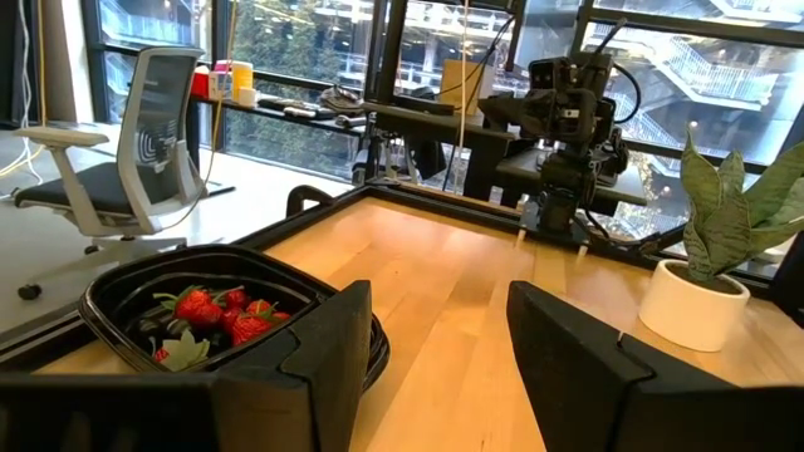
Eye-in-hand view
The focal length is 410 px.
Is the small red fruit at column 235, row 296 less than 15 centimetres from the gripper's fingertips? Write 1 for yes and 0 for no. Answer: 0
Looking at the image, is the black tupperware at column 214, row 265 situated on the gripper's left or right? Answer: That's left.
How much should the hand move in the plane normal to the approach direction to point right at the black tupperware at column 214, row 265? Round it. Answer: Go 20 centimetres to the left and 11 centimetres down.
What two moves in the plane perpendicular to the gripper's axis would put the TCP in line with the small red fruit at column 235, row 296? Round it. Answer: The in-plane displacement from the gripper axis to the small red fruit at column 235, row 296 amounts to 17 centimetres to the left and 13 centimetres down.
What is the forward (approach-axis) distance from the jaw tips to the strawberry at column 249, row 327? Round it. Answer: Roughly 19 centimetres.
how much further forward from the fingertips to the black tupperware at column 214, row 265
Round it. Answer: 26 centimetres from the fingertips.
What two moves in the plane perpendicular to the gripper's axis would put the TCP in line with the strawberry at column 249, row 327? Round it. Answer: The in-plane displacement from the gripper axis to the strawberry at column 249, row 327 amounts to 14 centimetres to the left and 13 centimetres down.
